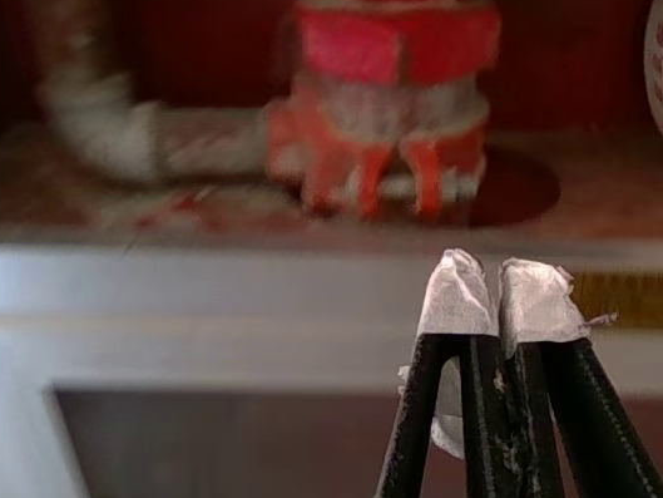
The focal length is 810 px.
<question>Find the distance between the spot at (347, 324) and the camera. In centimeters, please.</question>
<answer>It's roughly 36.0cm from the lens.</answer>
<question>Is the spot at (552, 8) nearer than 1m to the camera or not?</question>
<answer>Yes</answer>
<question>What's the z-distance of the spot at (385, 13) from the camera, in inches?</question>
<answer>Roughly 13.3in.</answer>
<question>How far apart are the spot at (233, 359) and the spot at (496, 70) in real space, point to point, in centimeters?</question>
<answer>roughly 21.9cm</answer>
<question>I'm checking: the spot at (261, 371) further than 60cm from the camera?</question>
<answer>No</answer>
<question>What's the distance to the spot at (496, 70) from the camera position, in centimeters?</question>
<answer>Close to 45.6cm.</answer>
